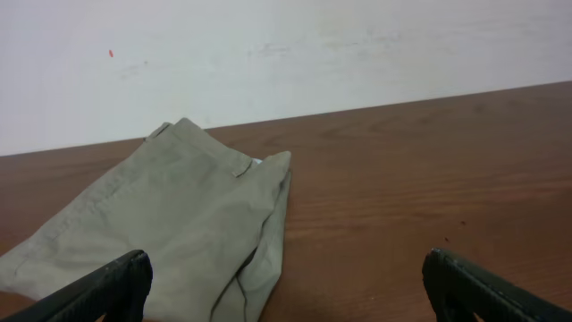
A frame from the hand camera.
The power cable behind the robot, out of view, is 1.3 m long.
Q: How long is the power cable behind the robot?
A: The power cable is 1.3 m long.
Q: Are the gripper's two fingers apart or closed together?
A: The gripper's two fingers are apart.
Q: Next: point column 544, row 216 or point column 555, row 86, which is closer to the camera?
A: Between point column 555, row 86 and point column 544, row 216, the nearer to the camera turns out to be point column 544, row 216.
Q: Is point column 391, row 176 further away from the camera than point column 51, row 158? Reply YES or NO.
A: NO
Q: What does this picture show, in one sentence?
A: A plain grey-green cloth lies on a brown wooden surface in front of a pale wall, with two dark gripper fingers at the lower edges.
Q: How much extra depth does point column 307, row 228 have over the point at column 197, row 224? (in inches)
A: The additional distance from the camera to point column 307, row 228, beyond the point at column 197, row 224, is 2 in.
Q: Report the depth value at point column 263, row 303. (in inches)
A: The camera sees point column 263, row 303 at a depth of 10 in.
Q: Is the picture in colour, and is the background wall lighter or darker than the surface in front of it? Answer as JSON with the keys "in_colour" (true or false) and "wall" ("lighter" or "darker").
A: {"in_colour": true, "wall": "lighter"}
